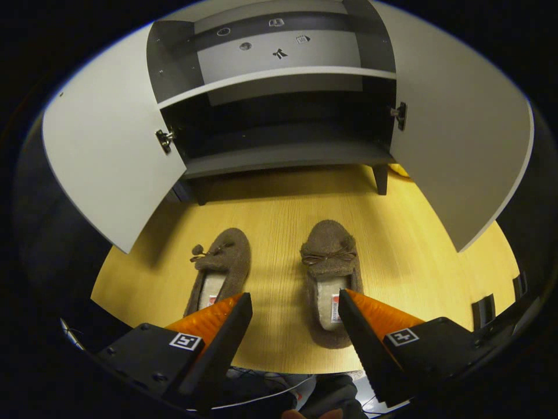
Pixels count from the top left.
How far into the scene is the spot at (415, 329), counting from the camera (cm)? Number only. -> 5.7
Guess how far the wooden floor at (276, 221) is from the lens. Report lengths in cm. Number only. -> 39.6
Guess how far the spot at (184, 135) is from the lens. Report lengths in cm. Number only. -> 38.5
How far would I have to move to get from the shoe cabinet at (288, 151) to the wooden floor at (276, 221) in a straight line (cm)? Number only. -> 17.0
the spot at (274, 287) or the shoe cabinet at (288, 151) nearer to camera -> spot at (274, 287)
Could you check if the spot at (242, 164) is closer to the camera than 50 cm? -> yep
